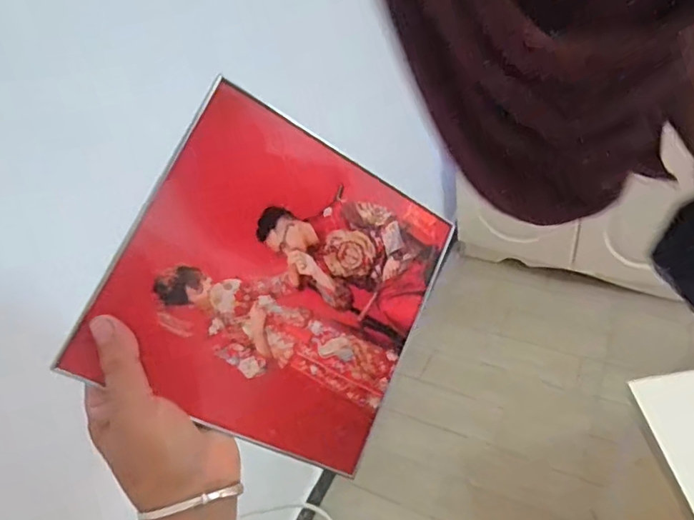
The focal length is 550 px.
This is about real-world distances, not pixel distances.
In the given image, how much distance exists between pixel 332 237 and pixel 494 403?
56.37 inches

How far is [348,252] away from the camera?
0.39m

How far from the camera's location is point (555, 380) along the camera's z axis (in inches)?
65.29

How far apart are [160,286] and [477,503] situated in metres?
1.45

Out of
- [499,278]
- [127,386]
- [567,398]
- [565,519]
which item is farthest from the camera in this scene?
[499,278]

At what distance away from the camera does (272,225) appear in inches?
14.64

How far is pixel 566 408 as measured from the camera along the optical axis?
1.54 metres

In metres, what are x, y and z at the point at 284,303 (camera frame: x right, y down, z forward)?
(-0.042, 0.029, 0.372)

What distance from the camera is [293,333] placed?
0.37 m

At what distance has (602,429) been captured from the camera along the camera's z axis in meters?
1.43

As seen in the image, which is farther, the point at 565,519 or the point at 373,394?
the point at 565,519

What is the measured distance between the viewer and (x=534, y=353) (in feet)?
5.67

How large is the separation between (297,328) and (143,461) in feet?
0.39

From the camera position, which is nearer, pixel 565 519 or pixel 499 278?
pixel 565 519

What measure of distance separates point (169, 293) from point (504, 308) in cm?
162.9

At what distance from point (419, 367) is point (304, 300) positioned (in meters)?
1.42

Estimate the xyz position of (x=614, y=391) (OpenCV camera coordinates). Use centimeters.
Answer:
(74.1, 36.7, 148.6)

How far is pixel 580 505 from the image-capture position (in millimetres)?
1400

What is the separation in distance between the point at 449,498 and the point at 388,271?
136.3cm

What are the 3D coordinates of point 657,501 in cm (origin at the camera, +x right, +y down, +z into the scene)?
(75.0, 58.3, 128.5)

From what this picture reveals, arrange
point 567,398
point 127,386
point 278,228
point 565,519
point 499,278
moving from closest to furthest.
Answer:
1. point 127,386
2. point 278,228
3. point 565,519
4. point 567,398
5. point 499,278

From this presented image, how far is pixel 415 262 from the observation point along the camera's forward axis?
414 mm

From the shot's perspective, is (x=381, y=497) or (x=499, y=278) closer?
(x=381, y=497)
